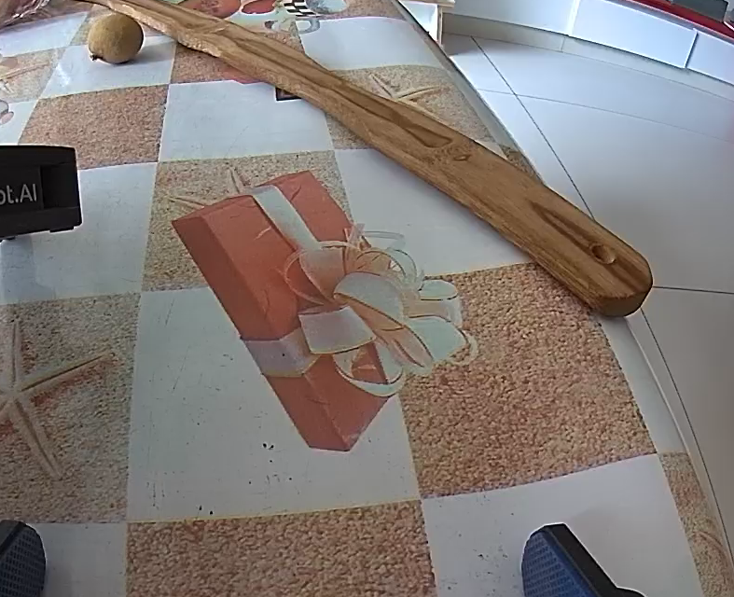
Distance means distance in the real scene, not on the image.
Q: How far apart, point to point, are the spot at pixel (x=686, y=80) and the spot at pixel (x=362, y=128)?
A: 2310 mm
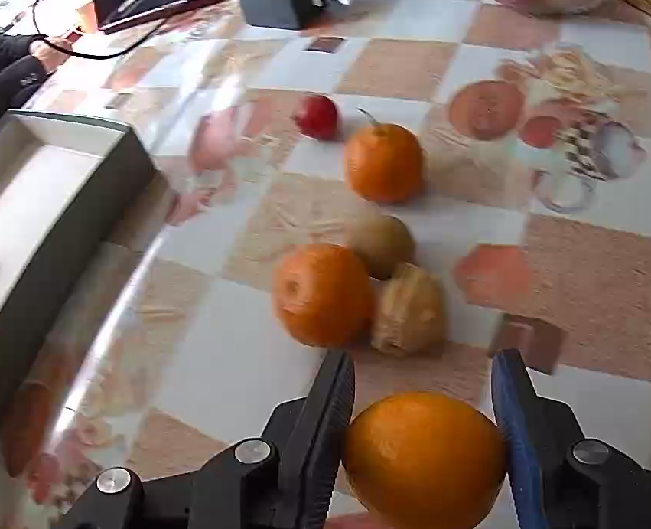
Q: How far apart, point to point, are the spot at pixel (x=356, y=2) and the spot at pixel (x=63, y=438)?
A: 354 mm
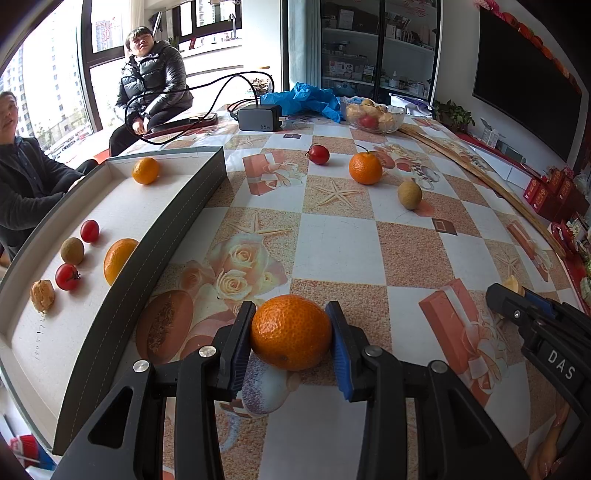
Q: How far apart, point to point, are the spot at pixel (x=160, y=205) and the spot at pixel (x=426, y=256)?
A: 244 mm
